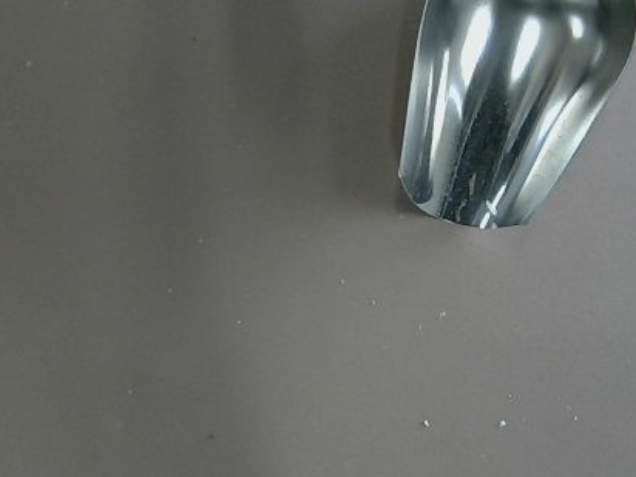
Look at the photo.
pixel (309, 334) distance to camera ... 14.1 inches
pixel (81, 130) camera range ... 13.8 inches
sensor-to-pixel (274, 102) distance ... 13.8 inches
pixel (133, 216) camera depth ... 13.9 inches
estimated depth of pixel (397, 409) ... 14.3 inches
